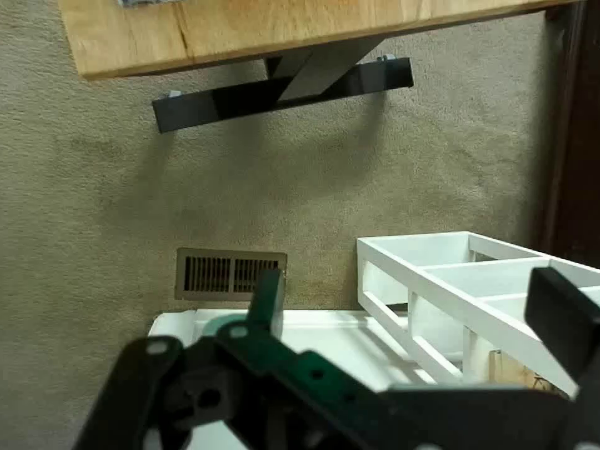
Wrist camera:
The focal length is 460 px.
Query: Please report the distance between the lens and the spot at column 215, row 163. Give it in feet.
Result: 4.0
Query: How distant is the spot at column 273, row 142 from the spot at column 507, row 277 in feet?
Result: 2.2
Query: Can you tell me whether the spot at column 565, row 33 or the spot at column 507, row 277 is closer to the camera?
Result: spot at column 507, row 277
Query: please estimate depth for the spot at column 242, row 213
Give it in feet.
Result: 4.1
